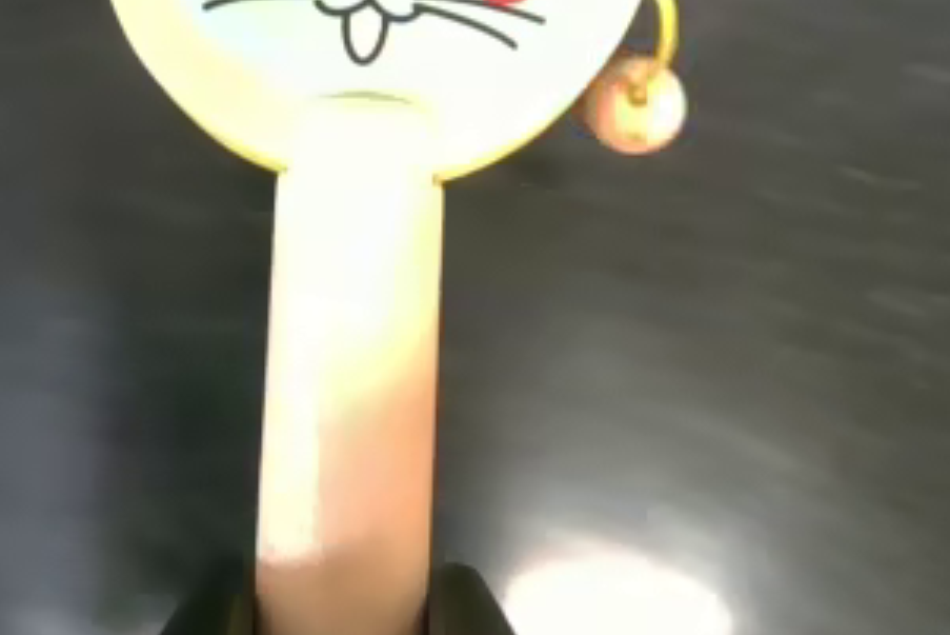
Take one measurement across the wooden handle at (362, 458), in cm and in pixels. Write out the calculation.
True size ≈ 1.5 cm
Edge pixels: (265, 454), (432, 461)
Size in the image = √((432 − 265)² + (461 − 454)²) = 167 px
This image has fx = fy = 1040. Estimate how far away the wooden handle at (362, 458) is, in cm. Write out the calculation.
Distance from the camera = focal length × true size / size in the image = 1040 × 1.5 / 167 = 9.3 cm
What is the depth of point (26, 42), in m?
0.160
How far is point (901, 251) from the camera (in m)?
0.161
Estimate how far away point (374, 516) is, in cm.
8.7
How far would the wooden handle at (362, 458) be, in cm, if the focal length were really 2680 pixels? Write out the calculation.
Distance from the camera = focal length × true size / size in the image = 2680 × 1.5 / 167 = 24.1 cm
